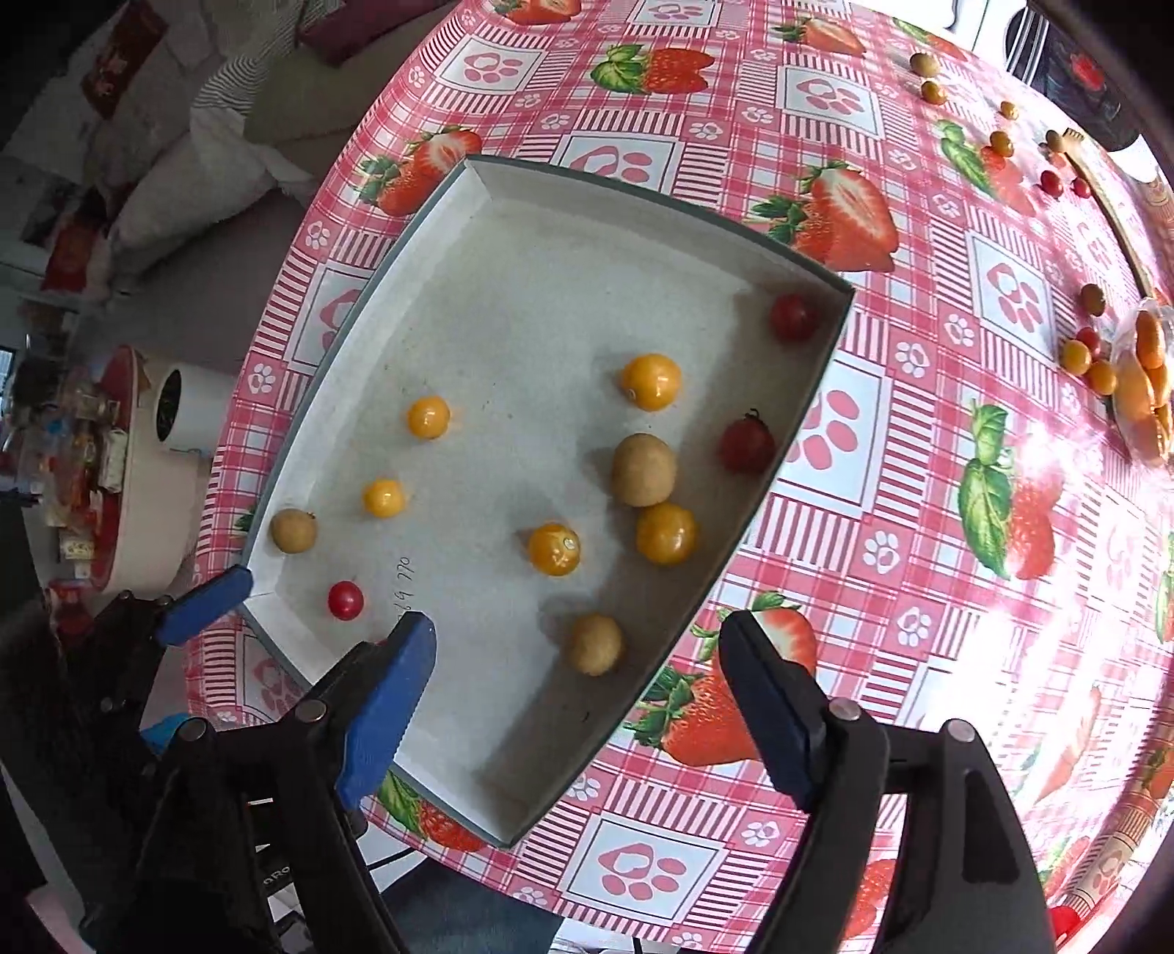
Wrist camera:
Which way along the image's horizontal axis does the yellow cherry tomato seen at (552, 548) need to go to meet the red tomato seen at (748, 445)? Reply with left or right. Format: JSON
Answer: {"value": "right"}
Where is the tray seen at (532, 279) relative to the red tomato seen at (748, 445) in the image, left or right? Format: JSON
Answer: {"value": "left"}
Given the tray seen at (532, 279), is the yellow cherry tomato seen at (552, 548) down or up from it in the picture? Format: JSON
Answer: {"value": "down"}
